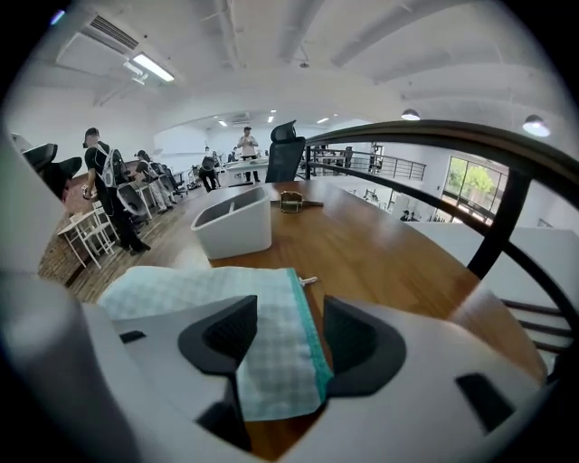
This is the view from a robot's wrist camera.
The point at 391,147 is how far from the camera? Tell me briefly.
Answer:
The depth of the point at 391,147 is 410.1 centimeters.
How far is the pouch at pixel 261,316 from where the picture was taken? Answer in a sentence.
Answer:
The pouch at pixel 261,316 has a depth from the camera of 11.5 centimeters.
From the camera's point of view, is the point at 169,218 or the point at 204,139 farther away? Answer in a sentence.
Answer:
From the camera's viewpoint, the farther of the point at 204,139 and the point at 169,218 is the point at 204,139.
please estimate depth for the point at 260,194
Answer in a sentence.
Answer:
The range from the camera to the point at 260,194 is 24.3 centimeters.
